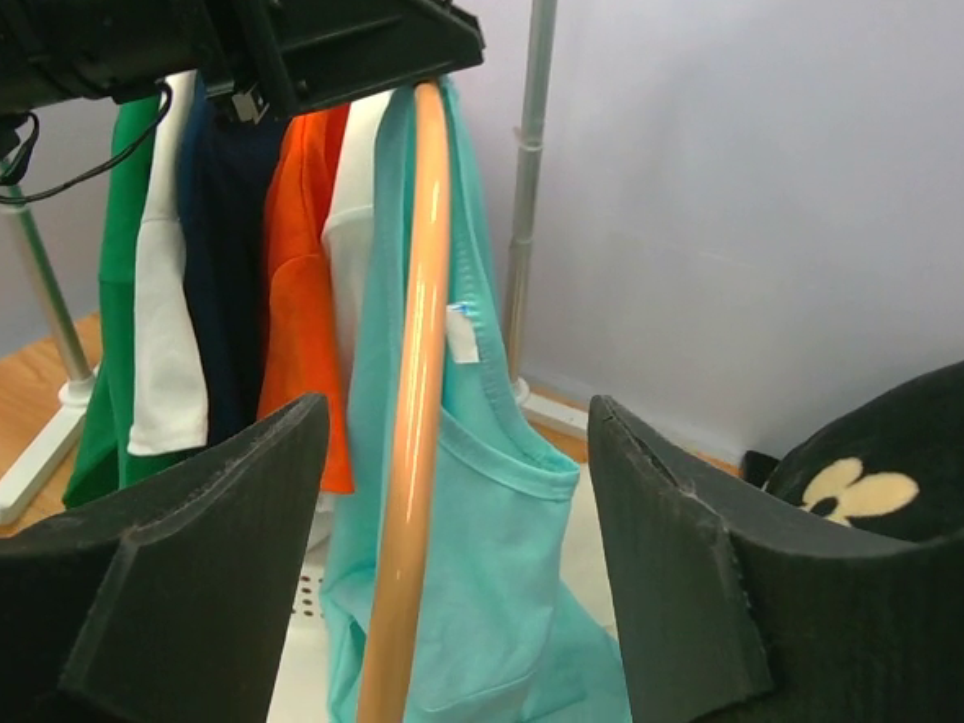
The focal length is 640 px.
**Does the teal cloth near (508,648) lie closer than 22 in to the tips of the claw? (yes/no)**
Yes.

